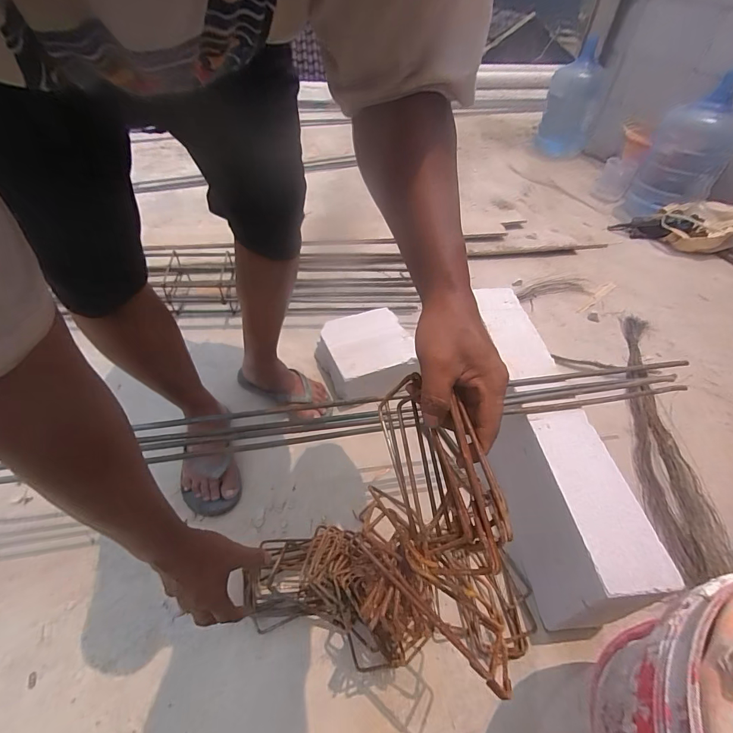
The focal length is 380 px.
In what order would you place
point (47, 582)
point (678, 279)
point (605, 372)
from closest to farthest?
point (47, 582) → point (605, 372) → point (678, 279)

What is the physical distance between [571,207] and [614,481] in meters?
1.882

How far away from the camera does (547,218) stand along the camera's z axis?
1737mm

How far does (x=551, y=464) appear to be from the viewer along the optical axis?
1.883 ft

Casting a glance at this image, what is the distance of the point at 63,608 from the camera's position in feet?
2.008

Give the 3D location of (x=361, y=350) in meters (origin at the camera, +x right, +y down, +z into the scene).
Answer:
(-0.012, -0.039, 0.907)

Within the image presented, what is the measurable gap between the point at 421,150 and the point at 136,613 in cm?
75.5

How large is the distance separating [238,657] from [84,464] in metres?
0.435

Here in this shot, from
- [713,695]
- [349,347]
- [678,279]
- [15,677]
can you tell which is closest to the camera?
[713,695]

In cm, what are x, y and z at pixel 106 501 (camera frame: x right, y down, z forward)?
(-22.3, 11.6, 32.6)

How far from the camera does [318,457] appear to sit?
2.695ft

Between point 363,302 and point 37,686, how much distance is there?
105.6cm

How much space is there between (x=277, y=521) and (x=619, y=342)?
1106 mm

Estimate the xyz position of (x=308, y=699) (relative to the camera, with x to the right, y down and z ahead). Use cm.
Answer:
(-8.2, 47.3, 53.9)

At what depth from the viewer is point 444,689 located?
0.554m

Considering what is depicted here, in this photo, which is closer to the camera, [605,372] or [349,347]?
[349,347]

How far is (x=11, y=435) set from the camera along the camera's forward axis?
0.907ft

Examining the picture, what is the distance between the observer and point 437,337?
0.305 meters

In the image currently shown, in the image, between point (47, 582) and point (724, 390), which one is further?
point (724, 390)

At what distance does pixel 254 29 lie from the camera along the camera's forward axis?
0.294 metres

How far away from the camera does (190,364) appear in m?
0.692

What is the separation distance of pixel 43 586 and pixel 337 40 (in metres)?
0.876

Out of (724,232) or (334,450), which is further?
(724,232)
